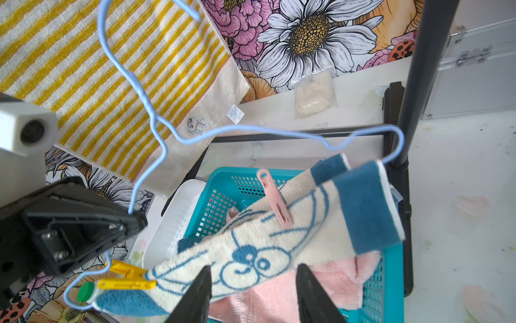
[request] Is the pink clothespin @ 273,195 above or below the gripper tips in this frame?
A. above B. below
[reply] A
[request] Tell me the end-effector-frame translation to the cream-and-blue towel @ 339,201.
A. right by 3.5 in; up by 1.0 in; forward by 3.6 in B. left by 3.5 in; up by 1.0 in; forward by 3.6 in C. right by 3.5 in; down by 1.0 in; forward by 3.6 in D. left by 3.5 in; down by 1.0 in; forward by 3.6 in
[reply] C
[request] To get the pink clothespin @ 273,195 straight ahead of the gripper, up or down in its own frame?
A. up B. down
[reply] B
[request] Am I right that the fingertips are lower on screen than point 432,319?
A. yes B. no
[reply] B
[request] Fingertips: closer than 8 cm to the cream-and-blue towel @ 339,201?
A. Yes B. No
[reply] B
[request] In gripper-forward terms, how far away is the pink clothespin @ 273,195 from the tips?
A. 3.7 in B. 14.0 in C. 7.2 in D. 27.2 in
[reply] A
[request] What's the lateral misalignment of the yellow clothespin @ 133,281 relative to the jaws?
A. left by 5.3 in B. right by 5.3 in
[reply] A
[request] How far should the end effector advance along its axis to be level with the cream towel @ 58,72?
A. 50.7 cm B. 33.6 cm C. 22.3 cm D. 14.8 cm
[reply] C
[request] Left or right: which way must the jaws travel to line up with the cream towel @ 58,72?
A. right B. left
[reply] B
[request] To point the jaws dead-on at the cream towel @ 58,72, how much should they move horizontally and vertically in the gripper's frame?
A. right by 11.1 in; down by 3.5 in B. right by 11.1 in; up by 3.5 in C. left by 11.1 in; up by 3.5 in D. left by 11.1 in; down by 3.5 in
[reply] C
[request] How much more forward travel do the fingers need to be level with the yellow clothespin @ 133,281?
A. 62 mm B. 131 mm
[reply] A
